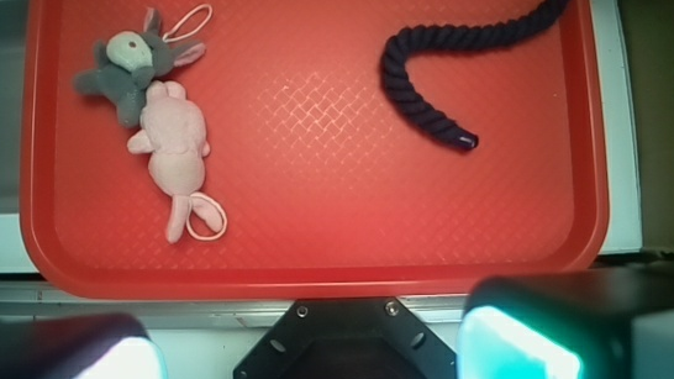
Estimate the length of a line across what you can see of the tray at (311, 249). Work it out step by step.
Actual size ~ 40.0 cm
Opposite edges: (25, 95), (599, 95)
Apparent size = 599 - 25 = 574 px
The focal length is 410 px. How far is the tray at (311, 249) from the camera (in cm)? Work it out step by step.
Depth = focal length * actual size / apparent size = 410 * 40.0 / 574 = 28.6 cm
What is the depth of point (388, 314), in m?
0.259
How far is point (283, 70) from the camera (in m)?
0.286
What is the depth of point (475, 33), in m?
0.280
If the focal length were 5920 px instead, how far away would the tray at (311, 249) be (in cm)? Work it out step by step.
Depth = focal length * actual size / apparent size = 5920 * 40.0 / 574 = 412.5 cm
